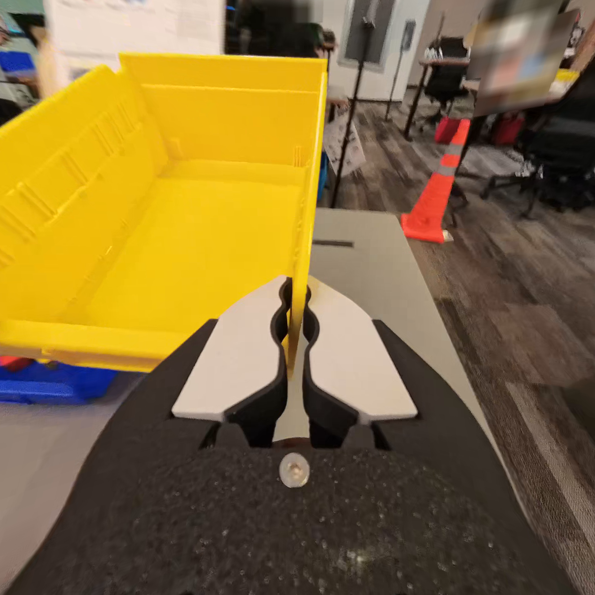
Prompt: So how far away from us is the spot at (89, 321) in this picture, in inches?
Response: 7.9 inches

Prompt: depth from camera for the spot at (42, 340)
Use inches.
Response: 5.3 inches

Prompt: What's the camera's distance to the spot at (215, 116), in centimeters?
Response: 28.1 centimeters

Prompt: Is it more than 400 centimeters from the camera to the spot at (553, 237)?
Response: no

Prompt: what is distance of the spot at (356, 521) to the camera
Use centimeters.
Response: 4.3 centimeters

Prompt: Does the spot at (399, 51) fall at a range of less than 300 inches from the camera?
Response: yes

